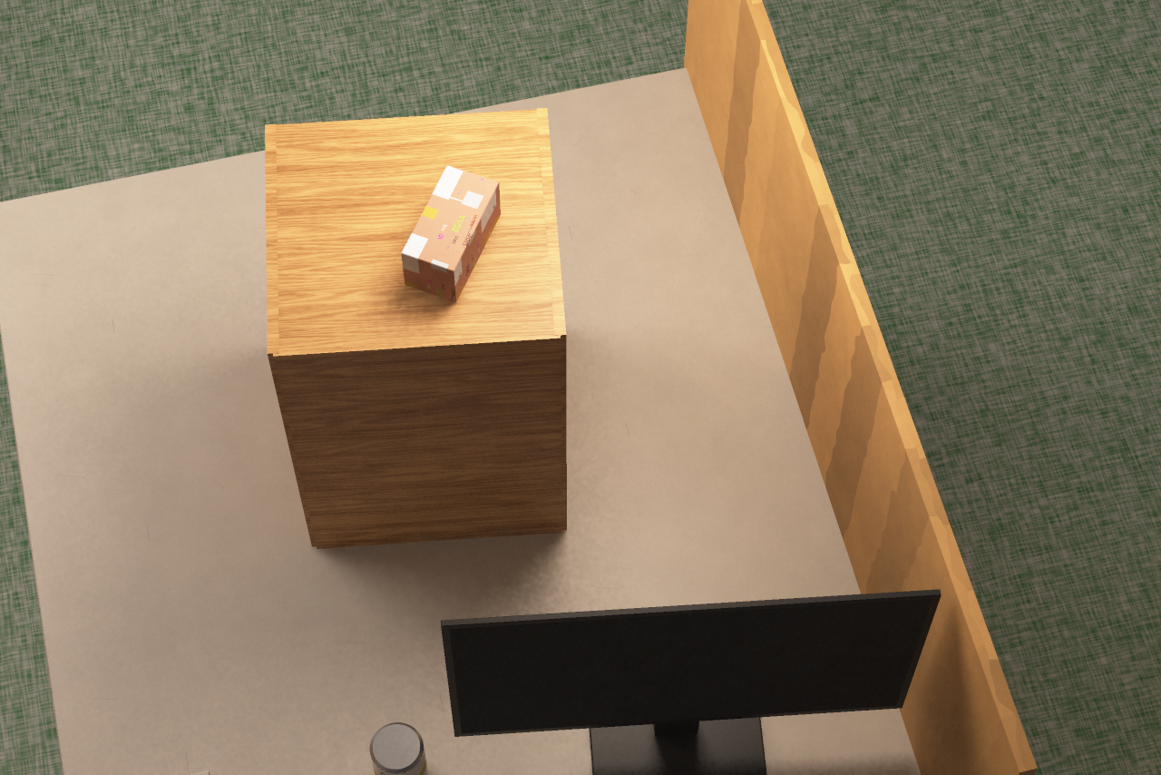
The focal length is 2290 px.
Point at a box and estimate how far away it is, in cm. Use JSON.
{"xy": [451, 233], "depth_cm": 260.4}
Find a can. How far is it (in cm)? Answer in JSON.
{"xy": [398, 750], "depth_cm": 278.8}
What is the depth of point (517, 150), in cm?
274.4
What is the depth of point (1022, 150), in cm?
443.3
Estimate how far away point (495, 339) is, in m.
2.615
